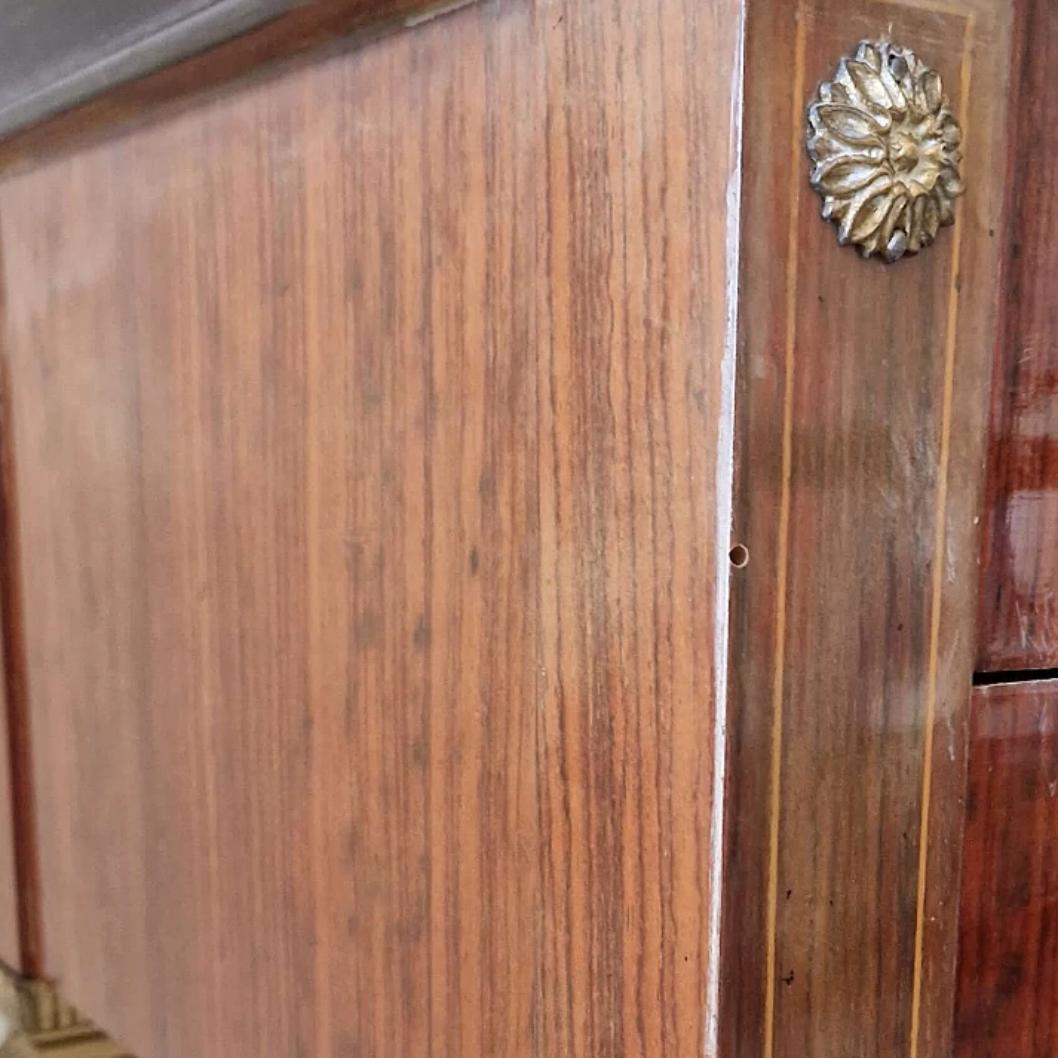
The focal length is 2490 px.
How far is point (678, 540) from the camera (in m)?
0.371
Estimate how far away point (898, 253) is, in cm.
36.9
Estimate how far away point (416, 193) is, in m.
0.437
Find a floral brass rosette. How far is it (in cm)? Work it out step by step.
Location: (883, 153)
Edge pixels: (871, 42), (898, 258)
Apparent size = √((898 − 871)² + (258 − 42)²) = 218 px
True size ≈ 3.2 cm
Depth = focal length × true size ÷ apparent size = 2490 × 3.2 ÷ 218 = 36.6 cm
